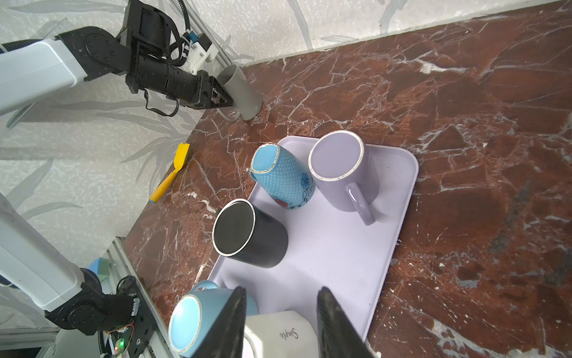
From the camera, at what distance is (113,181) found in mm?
651

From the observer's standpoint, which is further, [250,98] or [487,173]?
[250,98]

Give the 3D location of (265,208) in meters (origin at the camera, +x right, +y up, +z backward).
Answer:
(-0.026, -0.052, -0.399)

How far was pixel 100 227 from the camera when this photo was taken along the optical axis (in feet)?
2.14

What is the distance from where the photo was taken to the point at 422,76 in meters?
0.35

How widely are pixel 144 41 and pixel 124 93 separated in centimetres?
36.6

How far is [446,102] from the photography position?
0.31 m

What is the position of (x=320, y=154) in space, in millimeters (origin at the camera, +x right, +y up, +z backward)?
(58, 33, -278)

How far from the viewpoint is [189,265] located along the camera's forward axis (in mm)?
443

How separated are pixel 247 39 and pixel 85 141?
57.9 centimetres

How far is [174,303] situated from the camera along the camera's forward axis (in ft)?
1.37

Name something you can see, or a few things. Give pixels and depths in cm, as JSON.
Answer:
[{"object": "inverted white mug", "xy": [279, 330], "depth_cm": 21.4}]

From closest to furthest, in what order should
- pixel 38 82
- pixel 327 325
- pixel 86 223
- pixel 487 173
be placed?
1. pixel 327 325
2. pixel 487 173
3. pixel 38 82
4. pixel 86 223

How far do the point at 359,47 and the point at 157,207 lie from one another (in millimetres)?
693

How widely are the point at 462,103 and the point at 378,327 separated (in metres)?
0.31

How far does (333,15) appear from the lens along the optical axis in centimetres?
49.3

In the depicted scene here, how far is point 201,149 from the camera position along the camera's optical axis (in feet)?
2.11

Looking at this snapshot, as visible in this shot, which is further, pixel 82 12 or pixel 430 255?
pixel 82 12
